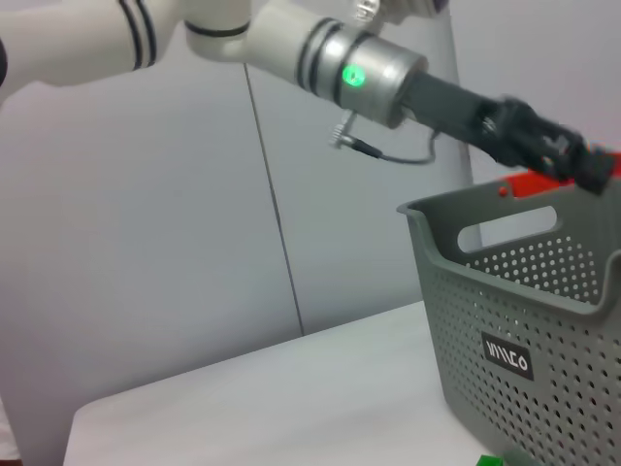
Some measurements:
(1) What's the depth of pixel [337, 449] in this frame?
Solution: Close to 53.4 cm.
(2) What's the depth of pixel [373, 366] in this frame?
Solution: Close to 69.7 cm.
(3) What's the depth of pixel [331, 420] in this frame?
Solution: Close to 58.8 cm.
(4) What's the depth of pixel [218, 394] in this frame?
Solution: Close to 70.8 cm.
